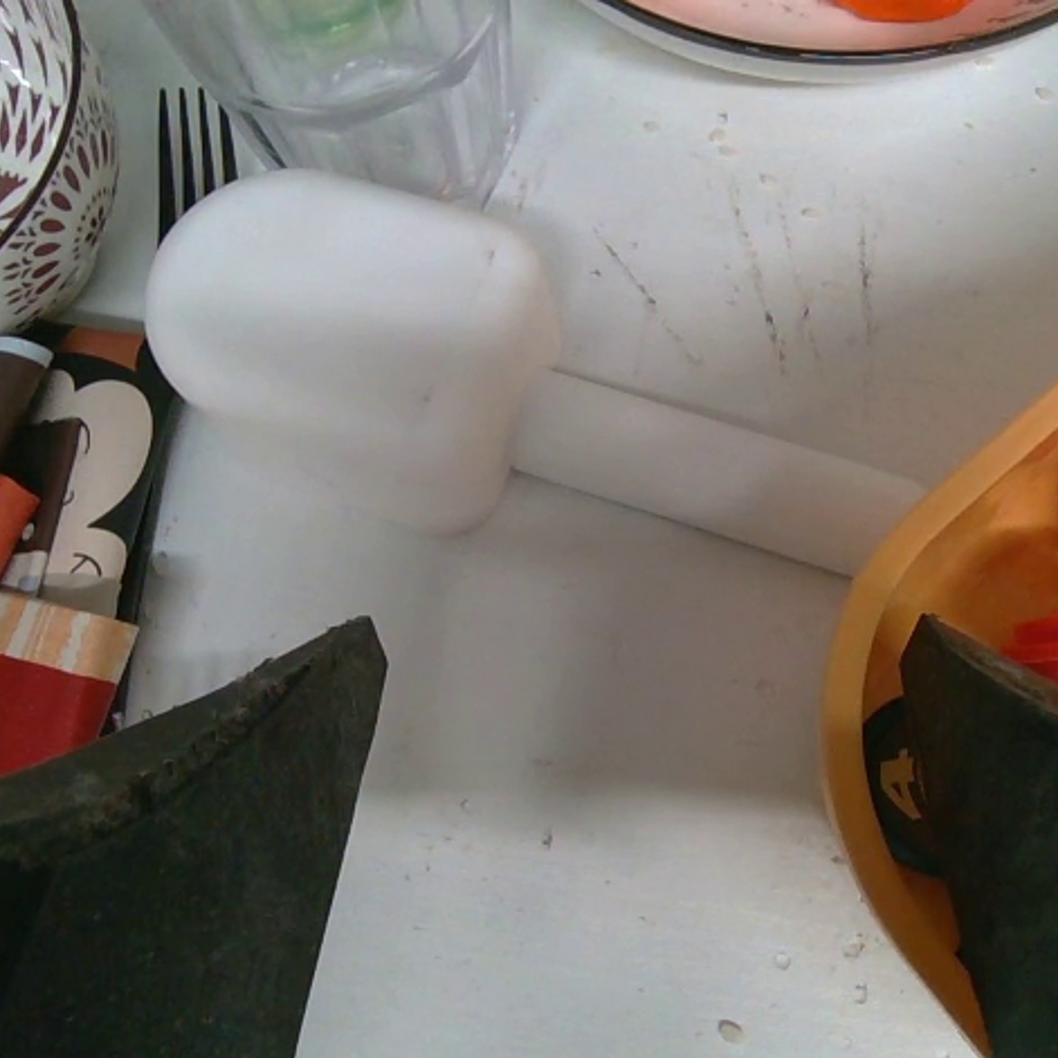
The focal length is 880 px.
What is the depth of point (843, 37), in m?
0.237
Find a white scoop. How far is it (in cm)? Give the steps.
Position in the image: (367, 326)
Edge pixels: (176, 229), (795, 558)
Apparent size = √((795 - 176)² + (558 - 229)²) = 701 px
Real size ≈ 15.3 cm
Depth = focal length × real size / apparent size = 880 × 15.3 / 701 = 19.2 cm
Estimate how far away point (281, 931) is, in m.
0.105
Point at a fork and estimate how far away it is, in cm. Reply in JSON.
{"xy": [187, 135], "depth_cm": 23.5}
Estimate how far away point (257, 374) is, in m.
0.178
